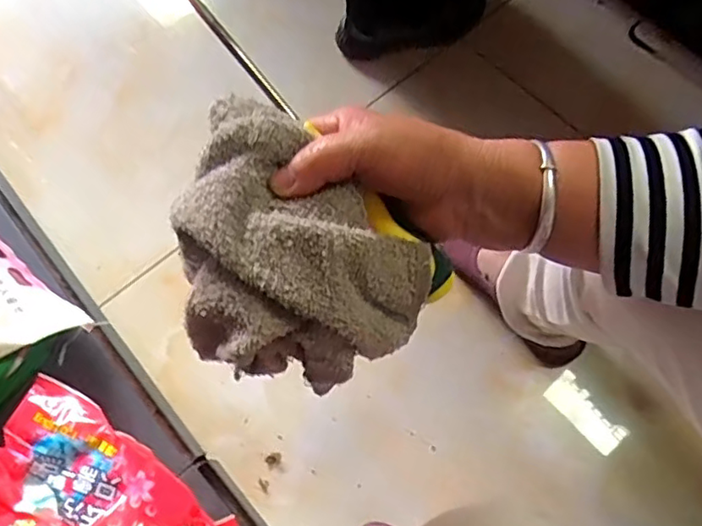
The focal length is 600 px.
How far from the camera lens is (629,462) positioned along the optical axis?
2.260 feet

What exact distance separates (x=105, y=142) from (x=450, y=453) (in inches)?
25.36

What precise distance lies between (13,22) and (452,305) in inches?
35.26

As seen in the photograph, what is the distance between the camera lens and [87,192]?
0.862m

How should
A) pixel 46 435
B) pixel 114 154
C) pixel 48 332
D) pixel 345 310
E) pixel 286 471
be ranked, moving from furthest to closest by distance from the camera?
pixel 114 154 > pixel 286 471 > pixel 48 332 > pixel 46 435 > pixel 345 310

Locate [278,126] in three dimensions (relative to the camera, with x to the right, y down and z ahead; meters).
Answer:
(-0.034, -0.065, 0.284)

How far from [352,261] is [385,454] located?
0.500 m

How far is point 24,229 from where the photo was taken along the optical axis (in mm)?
675

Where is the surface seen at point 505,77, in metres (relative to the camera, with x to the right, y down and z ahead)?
(0.247, -0.297, 0.954)

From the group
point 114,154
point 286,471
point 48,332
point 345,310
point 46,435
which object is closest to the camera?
point 345,310

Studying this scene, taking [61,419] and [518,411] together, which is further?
[518,411]

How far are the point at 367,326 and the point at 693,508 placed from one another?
581mm

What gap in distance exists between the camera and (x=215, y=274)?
0.938 feet

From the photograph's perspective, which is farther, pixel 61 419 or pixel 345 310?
pixel 61 419

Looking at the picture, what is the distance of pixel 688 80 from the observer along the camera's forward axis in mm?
833

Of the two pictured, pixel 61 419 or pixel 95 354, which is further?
pixel 95 354

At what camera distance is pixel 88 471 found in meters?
0.483

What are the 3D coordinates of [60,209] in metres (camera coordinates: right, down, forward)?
(-0.425, -0.079, 0.872)

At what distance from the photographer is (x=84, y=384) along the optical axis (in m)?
0.601

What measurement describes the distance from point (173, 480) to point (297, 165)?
1.094 ft

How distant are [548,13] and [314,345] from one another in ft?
2.829

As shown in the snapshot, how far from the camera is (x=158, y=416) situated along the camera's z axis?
0.597 meters

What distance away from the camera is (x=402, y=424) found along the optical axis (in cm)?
71.8
